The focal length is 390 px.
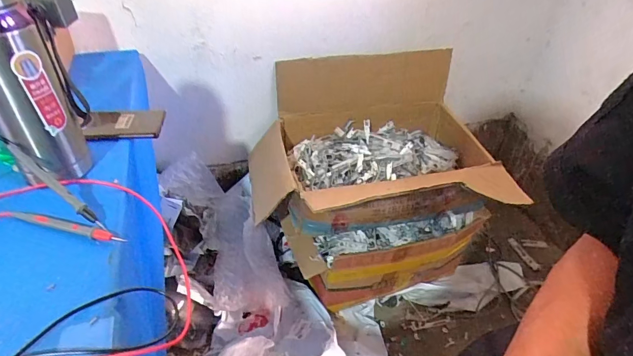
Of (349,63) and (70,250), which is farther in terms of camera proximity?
(349,63)

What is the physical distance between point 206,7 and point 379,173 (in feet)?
1.822

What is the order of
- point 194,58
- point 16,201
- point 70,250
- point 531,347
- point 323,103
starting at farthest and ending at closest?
1. point 323,103
2. point 194,58
3. point 16,201
4. point 70,250
5. point 531,347

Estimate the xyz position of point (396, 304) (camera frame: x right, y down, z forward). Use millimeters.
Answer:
(218, 343, 1058)

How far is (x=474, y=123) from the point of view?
1.260 metres

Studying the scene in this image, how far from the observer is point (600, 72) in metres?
0.961

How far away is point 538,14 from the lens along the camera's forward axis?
1.099 meters

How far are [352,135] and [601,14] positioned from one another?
659 mm

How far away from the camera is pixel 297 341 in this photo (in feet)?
2.957

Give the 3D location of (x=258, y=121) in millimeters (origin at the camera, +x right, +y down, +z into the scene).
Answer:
(-155, -152, 1041)

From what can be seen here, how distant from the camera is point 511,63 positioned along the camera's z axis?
3.794 ft

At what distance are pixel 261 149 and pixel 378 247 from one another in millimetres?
393

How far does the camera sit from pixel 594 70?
95.9 centimetres

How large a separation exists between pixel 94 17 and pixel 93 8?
0.020 m

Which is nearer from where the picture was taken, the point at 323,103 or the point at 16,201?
the point at 16,201

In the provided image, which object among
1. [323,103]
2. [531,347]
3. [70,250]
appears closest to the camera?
[531,347]

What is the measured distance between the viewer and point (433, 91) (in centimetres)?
106.1

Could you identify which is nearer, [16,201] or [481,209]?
[16,201]

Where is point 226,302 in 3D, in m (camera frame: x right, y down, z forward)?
(-0.219, 0.303, 0.948)

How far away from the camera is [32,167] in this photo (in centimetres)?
43.9

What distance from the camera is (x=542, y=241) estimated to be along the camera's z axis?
1.228m

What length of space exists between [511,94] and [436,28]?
17.28 inches

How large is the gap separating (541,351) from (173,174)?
82.7 centimetres
